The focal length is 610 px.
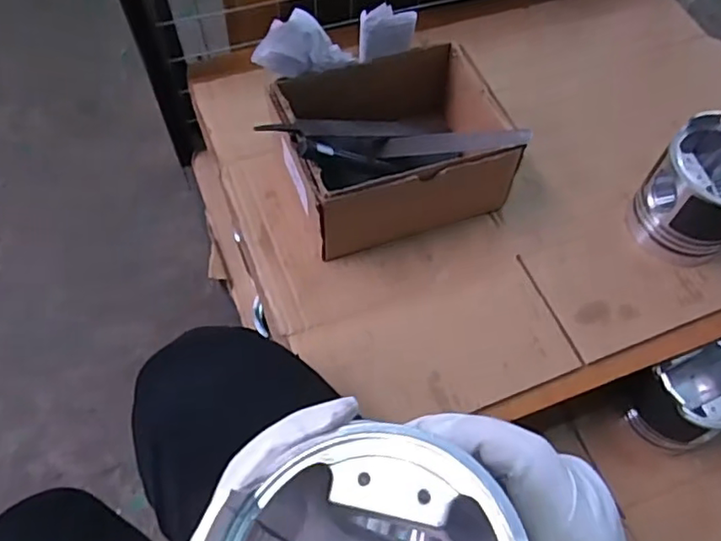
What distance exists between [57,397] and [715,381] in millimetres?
799

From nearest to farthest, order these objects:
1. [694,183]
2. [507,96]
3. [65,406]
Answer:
[694,183], [507,96], [65,406]

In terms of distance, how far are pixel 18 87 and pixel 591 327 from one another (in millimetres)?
1080

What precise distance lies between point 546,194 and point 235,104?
0.349m

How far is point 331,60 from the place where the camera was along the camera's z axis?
56.7 cm

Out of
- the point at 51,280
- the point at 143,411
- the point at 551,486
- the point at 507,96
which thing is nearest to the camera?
the point at 551,486

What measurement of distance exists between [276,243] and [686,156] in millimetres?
381

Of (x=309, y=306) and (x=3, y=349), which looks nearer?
(x=309, y=306)

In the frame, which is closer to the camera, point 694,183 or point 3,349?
point 694,183

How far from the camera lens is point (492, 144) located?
548mm

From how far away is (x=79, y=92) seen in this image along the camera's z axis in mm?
1141

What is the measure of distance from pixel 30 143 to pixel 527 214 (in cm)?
87.3

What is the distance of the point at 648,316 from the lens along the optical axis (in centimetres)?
55.1

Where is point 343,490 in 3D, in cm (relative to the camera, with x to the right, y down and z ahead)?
(-0.5, 7.1, 19.4)

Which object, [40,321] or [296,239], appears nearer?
[296,239]

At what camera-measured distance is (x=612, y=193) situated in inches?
24.59

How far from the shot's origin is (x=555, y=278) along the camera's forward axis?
1.862 feet

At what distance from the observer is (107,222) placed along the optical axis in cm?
97.4

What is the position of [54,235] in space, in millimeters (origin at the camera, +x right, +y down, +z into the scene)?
(-469, -52, 960)

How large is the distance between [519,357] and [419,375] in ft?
0.300

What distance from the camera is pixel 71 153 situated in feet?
3.462

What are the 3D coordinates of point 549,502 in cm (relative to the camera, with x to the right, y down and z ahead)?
(7.3, 9.0, 23.0)

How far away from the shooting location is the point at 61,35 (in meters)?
1.185
